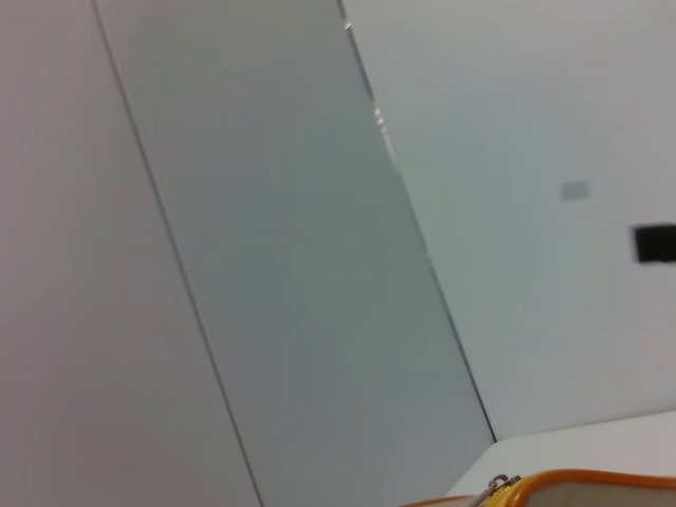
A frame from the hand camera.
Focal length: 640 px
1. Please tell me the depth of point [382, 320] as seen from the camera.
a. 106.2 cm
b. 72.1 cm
b
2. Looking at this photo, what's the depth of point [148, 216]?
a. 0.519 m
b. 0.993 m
a
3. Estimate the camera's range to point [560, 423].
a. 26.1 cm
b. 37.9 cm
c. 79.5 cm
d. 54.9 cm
c
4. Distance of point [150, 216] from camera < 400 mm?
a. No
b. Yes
a
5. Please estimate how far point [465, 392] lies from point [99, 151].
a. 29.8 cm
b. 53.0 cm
b
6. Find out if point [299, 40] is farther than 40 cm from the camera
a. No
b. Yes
b
